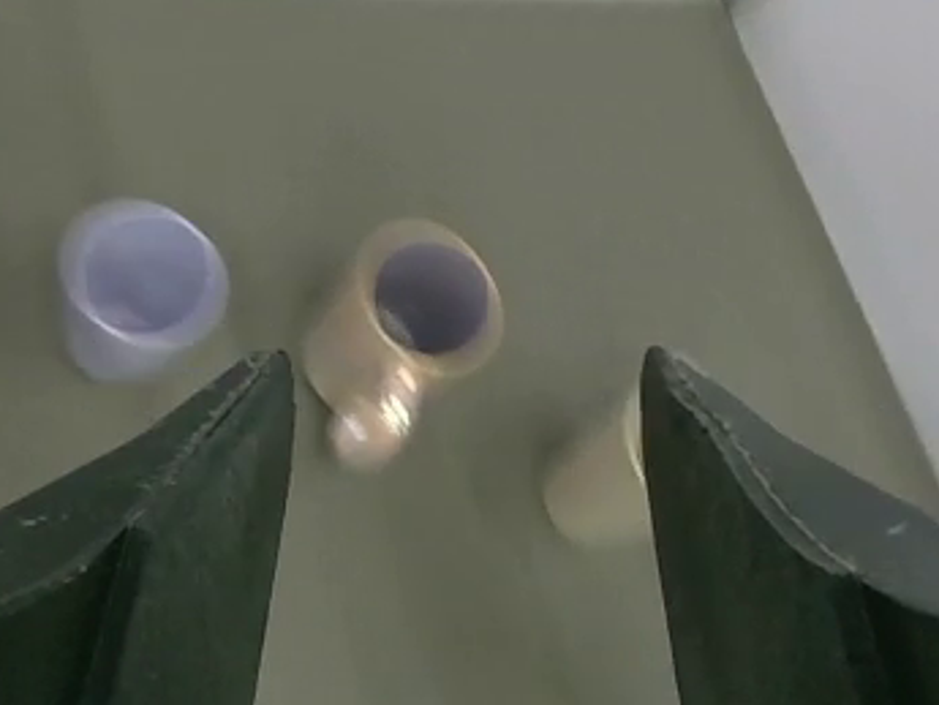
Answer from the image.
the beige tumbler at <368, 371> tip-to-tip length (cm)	13.3
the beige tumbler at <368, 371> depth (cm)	61.9
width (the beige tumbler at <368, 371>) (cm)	7.8
